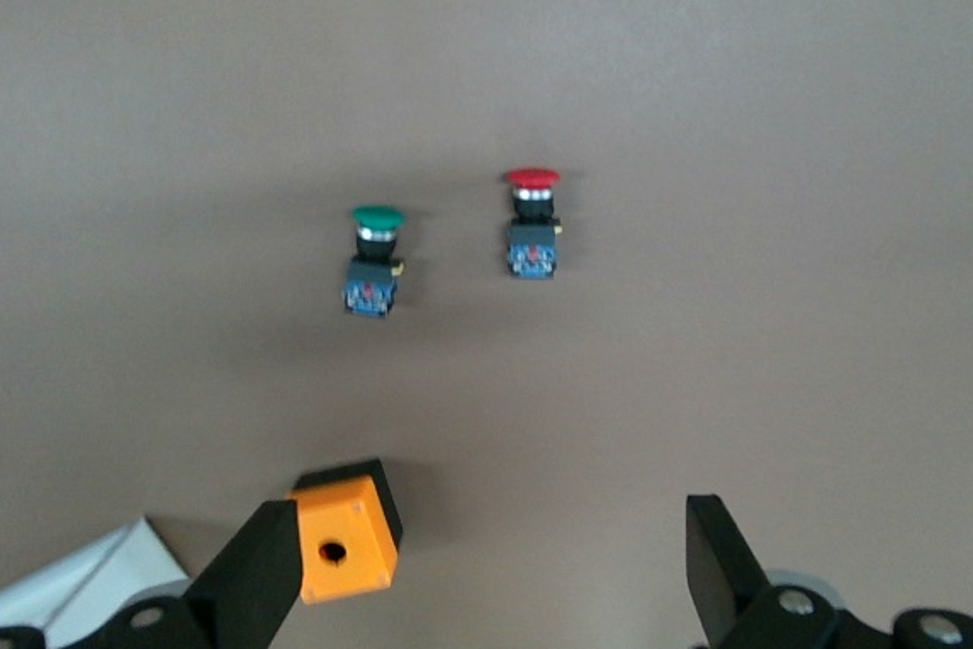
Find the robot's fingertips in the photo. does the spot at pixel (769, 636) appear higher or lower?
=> lower
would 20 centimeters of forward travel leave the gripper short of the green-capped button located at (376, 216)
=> yep
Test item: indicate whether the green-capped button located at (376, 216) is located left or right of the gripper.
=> left
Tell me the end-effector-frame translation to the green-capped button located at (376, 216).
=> 10.3 centimeters to the left, 6.1 centimeters up and 32.3 centimeters forward
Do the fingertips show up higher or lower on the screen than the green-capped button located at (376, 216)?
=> lower
